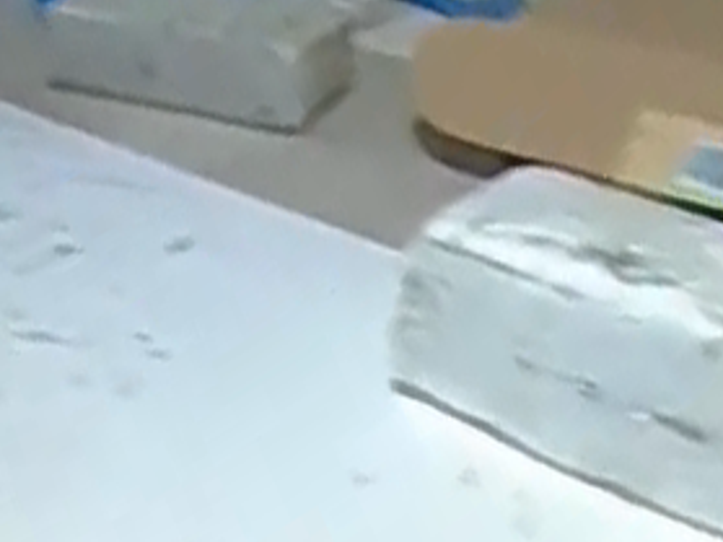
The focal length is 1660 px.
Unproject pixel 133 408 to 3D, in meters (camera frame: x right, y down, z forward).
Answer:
(-0.117, 0.071, 0.848)

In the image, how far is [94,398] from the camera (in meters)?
0.839

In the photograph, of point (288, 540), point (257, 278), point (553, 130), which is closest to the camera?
point (288, 540)

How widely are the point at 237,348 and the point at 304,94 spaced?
0.305m

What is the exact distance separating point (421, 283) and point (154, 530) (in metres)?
0.180

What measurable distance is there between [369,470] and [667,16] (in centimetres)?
45.5

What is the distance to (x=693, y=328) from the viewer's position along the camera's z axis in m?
0.736

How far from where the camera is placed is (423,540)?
76.3cm

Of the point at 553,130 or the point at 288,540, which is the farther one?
the point at 553,130

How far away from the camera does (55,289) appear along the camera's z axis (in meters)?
0.927

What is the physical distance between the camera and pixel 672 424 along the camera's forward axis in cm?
76.3

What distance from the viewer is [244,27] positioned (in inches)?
46.25

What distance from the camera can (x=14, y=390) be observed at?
83.3 centimetres

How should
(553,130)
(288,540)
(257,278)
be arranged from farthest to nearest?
(553,130), (257,278), (288,540)

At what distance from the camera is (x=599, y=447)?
2.587 ft

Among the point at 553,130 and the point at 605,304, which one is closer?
the point at 605,304

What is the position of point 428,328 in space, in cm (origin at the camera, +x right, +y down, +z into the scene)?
(3.2, 2.8, 81.1)

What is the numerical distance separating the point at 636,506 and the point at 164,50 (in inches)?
21.64

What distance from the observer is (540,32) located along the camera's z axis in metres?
1.116

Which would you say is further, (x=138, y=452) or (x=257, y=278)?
(x=257, y=278)

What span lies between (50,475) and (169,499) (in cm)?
6.0

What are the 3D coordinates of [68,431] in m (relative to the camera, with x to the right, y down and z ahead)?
(-0.144, 0.079, 0.806)

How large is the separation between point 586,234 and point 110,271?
0.961ft
